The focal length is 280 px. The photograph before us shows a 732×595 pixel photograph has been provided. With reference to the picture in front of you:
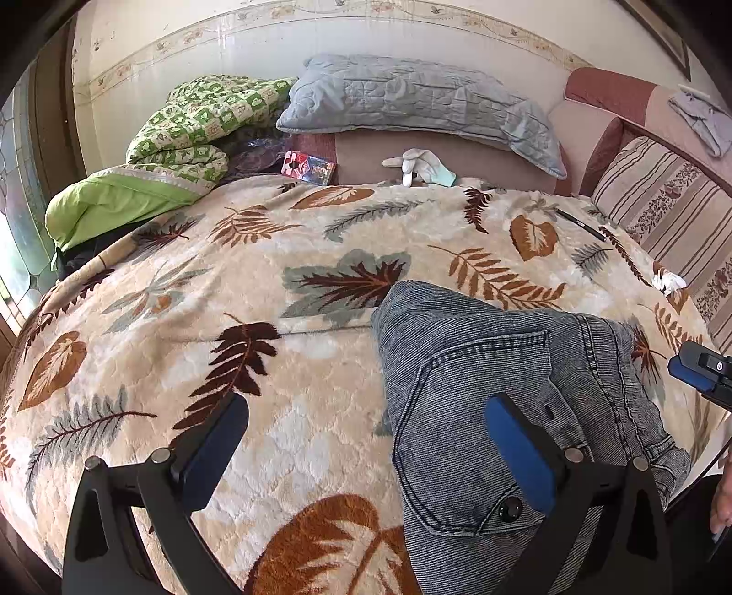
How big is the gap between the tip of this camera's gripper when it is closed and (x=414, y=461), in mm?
54

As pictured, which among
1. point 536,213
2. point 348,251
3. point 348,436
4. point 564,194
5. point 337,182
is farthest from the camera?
point 564,194

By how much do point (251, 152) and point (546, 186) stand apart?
0.774 metres

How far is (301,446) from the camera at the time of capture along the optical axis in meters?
0.169

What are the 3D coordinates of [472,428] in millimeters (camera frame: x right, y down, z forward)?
(58, 61, 135)

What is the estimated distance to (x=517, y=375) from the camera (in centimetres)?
15.6

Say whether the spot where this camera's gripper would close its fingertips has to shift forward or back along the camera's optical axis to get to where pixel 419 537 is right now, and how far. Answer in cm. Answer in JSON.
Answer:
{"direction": "back", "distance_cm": 2.2}

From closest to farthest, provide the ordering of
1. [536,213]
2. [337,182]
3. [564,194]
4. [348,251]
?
[348,251] < [536,213] < [337,182] < [564,194]

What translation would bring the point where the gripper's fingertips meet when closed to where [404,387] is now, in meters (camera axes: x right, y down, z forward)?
(0.026, 0.011, 0.044)

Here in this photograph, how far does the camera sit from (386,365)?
0.640ft

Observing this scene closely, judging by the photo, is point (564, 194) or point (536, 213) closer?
point (536, 213)

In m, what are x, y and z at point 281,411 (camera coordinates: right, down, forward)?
(-0.060, 0.069, 0.187)

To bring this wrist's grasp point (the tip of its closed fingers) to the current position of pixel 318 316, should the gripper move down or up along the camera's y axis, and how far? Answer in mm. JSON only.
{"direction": "up", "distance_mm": 33}

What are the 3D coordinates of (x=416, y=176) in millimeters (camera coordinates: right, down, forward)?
(116, -310, 568)

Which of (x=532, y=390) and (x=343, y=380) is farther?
(x=343, y=380)

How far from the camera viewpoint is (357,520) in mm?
134

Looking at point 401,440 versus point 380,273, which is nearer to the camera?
point 401,440

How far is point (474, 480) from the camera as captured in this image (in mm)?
117

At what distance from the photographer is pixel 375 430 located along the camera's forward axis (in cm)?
18.0

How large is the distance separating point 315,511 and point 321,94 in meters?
0.596

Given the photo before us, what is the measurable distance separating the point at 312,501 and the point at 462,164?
2.262 ft

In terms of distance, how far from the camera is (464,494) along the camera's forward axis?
113 millimetres

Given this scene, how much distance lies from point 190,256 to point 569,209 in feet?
2.657

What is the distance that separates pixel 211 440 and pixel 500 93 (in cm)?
71.7

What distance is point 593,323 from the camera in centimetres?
16.9

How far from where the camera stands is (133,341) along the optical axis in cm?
20.2

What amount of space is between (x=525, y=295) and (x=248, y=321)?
1.004 ft
